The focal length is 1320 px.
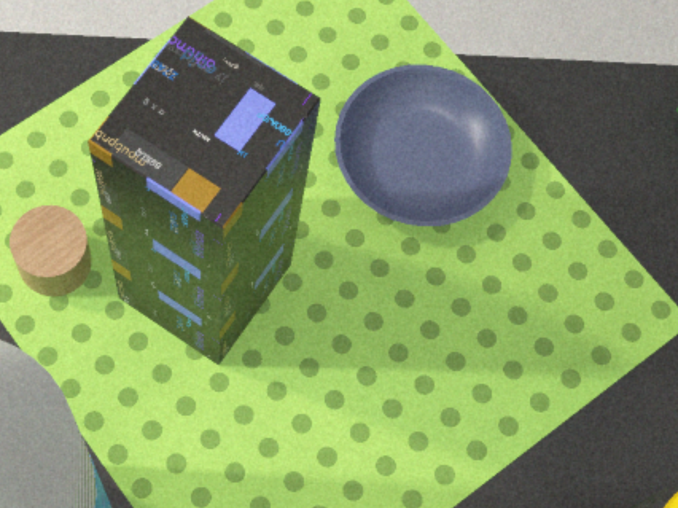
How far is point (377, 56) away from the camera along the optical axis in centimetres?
76.9

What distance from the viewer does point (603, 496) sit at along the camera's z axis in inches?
27.30

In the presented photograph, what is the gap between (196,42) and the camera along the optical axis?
1.755ft

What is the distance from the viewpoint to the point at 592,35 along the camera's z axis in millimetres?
1586

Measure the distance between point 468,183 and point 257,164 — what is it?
0.244 m

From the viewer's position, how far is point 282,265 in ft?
2.273

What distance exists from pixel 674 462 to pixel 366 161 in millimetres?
228

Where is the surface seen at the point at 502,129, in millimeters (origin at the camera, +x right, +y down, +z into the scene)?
(89, -68, 739)

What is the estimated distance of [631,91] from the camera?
0.776 metres

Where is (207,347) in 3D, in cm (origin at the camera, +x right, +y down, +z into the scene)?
(-6.8, 4.8, 67.8)

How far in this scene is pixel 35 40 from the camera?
2.470 feet

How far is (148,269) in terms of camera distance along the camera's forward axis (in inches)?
24.43
